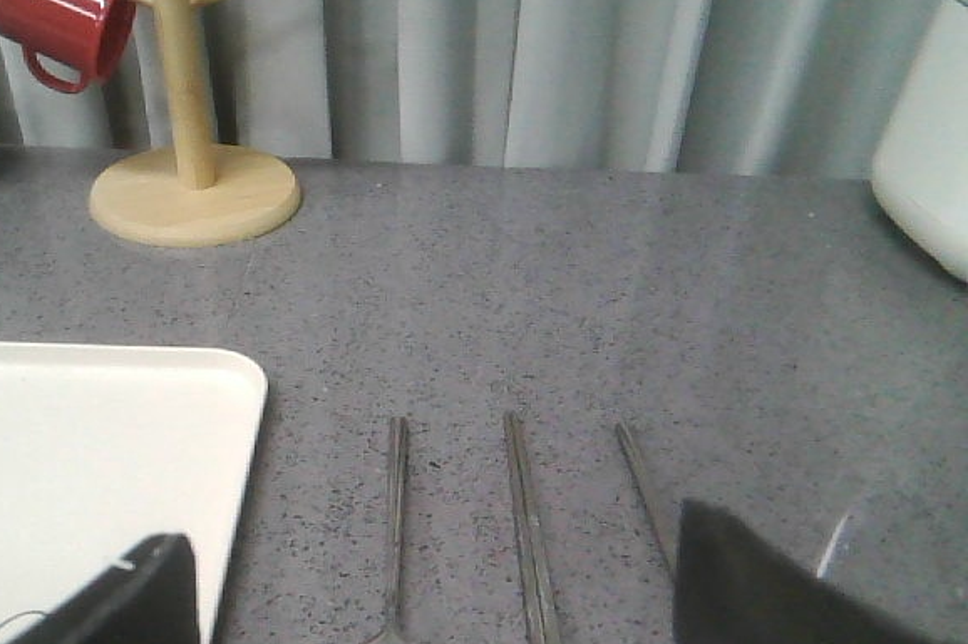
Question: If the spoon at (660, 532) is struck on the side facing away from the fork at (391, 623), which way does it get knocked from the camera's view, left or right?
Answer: Left.

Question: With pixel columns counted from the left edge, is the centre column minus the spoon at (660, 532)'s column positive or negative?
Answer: Negative.

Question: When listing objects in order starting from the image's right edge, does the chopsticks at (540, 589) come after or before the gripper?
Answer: Before.

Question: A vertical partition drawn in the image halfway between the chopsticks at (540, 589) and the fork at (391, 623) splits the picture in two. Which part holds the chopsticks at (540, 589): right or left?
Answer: Right.

